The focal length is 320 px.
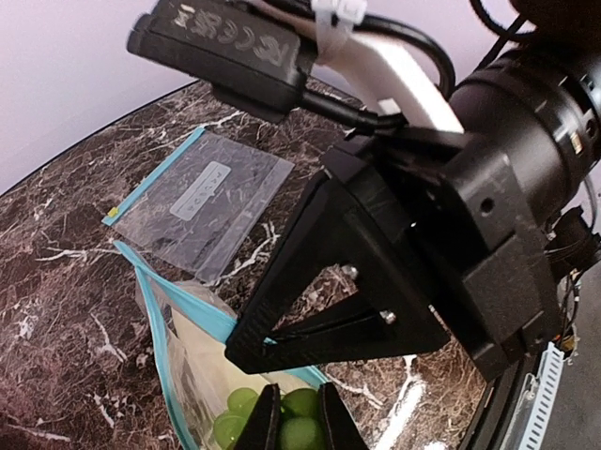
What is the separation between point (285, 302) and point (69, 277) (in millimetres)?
351

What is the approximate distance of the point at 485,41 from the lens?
45.9 cm

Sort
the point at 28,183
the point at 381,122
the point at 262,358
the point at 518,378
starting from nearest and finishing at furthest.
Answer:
1. the point at 381,122
2. the point at 262,358
3. the point at 518,378
4. the point at 28,183

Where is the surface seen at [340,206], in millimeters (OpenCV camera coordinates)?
(12, -5, 81)

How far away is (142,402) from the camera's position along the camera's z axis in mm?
262

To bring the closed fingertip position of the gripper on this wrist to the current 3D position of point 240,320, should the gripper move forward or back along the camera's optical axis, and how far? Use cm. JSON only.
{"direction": "forward", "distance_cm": 1.9}

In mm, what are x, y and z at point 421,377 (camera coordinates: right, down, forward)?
(144, 170, 314)

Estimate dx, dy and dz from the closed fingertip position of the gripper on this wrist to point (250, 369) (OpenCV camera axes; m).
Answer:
(-0.019, 0.002, 0.024)

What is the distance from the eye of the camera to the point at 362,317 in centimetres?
10.8

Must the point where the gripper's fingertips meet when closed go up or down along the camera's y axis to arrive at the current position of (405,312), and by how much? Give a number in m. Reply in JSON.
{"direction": "up", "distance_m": 0.028}

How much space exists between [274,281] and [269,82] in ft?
0.192

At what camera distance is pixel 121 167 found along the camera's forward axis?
440mm

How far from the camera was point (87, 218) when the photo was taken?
37.7 centimetres

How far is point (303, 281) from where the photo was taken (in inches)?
3.78

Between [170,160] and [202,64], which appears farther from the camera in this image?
[170,160]

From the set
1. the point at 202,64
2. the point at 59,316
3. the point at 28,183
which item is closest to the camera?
the point at 202,64

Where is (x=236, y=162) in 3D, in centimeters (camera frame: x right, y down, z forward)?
(-8.4, -9.5, 47.2)

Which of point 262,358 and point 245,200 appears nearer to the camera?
point 262,358

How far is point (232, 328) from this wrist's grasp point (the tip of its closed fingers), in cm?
3.8

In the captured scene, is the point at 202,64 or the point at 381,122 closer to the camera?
the point at 202,64

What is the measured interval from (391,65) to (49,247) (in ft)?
1.457

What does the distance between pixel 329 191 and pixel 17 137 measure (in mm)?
557

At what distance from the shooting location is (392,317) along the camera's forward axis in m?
0.093

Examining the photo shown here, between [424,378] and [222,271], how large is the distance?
264mm

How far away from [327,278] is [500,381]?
0.265 meters

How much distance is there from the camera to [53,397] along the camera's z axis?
0.240 m

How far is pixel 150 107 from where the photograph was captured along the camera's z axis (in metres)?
0.537
